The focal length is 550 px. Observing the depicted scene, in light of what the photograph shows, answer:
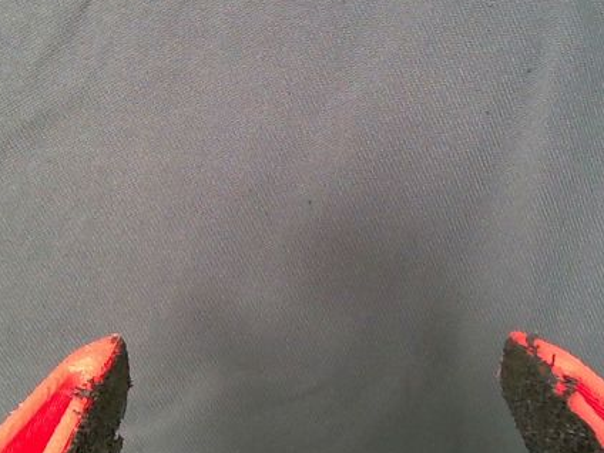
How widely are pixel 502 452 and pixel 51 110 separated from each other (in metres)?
0.17

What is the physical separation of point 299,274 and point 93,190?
0.207ft

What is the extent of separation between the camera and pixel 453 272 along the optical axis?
0.534ft

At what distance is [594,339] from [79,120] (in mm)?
164

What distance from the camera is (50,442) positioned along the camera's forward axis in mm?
70

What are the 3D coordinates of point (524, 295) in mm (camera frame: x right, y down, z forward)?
(65, 20, 166)

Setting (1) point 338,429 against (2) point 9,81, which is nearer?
(2) point 9,81

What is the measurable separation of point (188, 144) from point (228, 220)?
0.078 feet

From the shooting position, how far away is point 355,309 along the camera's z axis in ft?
0.53

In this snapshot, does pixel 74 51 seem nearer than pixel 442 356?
Yes

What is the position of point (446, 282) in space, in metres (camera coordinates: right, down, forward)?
(0.042, 0.016, 0.163)

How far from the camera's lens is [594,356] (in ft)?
0.56

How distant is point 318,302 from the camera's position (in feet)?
0.53

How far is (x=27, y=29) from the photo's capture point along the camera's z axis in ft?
0.47

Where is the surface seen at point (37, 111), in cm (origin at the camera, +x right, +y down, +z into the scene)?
(-7.2, -3.1, 14.6)

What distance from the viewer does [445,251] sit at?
0.16 m

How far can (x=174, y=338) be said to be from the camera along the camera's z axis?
0.521ft

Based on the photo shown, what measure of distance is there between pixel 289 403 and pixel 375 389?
0.03 meters

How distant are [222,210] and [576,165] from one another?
102 millimetres

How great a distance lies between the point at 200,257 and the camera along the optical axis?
156 mm
